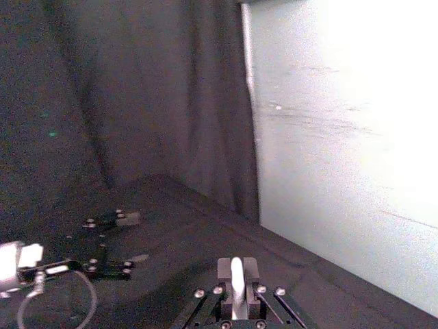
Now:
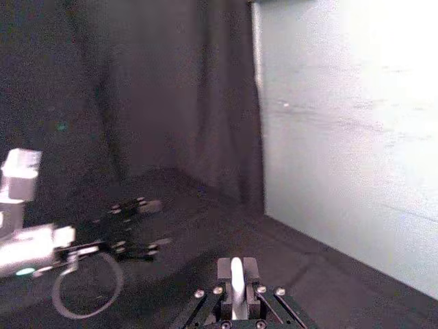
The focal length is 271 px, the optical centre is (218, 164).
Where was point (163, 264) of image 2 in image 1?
[145, 279]
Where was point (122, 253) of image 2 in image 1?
[93, 273]
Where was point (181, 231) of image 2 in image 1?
[167, 242]
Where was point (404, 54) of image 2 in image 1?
[399, 53]
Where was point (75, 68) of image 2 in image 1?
[57, 72]
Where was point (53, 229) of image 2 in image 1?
[20, 248]
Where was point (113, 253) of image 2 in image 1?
[85, 272]
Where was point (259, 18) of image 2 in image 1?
[249, 19]
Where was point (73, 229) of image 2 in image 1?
[42, 247]
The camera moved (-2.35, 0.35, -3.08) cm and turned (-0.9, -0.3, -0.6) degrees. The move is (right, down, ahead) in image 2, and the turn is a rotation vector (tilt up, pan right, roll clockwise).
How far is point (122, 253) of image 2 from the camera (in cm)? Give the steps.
Same point in image 1: (93, 273)
Lens distortion: small
Without the rotation = (93, 273) rotated by (0.9, 0.3, 0.6) degrees = (94, 267)
Disparity in x = 94 - 122 = -28 px
Pixels from centre = 94 - 218 = -124 px
Depth = (focal length * move right - pixels from centre * move ahead) / disparity = (271 * (-2.35) - (-124) * (-3.08)) / (-28) = (-636.85 - 381.92) / (-28) = -1018.77 / (-28) = 36.4 cm
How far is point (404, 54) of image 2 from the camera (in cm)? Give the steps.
Same point in image 1: (399, 53)
Lens distortion: small
Without the rotation = (399, 53) rotated by (0.9, 0.3, 0.6) degrees = (403, 50)
Disparity in y = 50 - 54 = -4 px, too small to triangulate
Depth ≈ 56.2 cm
